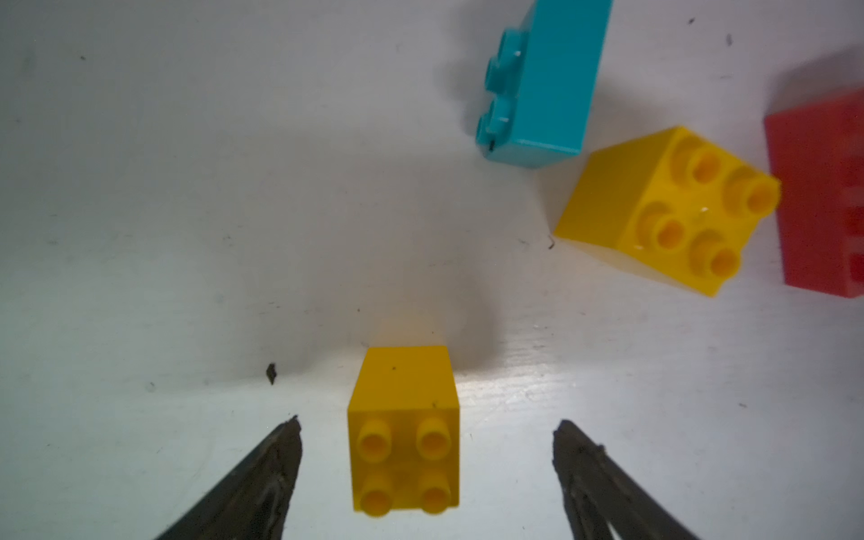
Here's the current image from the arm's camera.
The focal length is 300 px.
The estimated depth of the yellow brick near (x=403, y=435) from the camera is 85 millimetres.
For the yellow brick near (x=403, y=435), the width is 31 millimetres.
In the real scene, the yellow brick near (x=403, y=435) and the teal brick near (x=542, y=84) are separated by 96 millimetres, point to point.
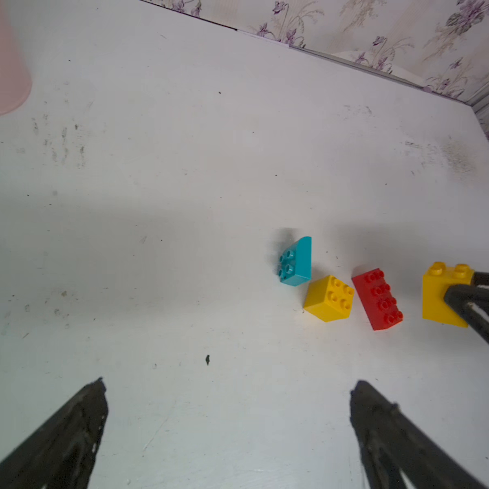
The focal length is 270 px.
The estimated depth of the table near (x=137, y=190) from the camera is 296 millimetres.
For the red brick near (x=377, y=298), the width is 37 millimetres.
In the real scene, the table near (x=137, y=190) and the red brick near (x=377, y=298) are separated by 304 millimetres, point to point.
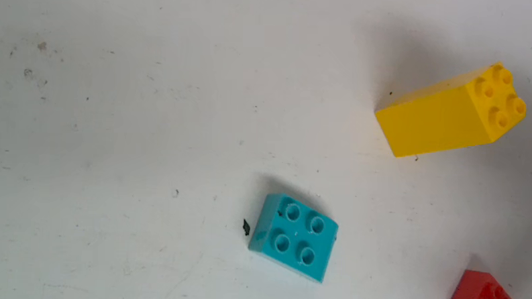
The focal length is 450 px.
The estimated depth of the teal brick near (x=293, y=236) from the camera is 245 millimetres.
For the yellow column near (x=449, y=111), the width is 37 millimetres.
In the real scene, the yellow column near (x=449, y=111) and the teal brick near (x=293, y=236) are separated by 108 millimetres, point to point.
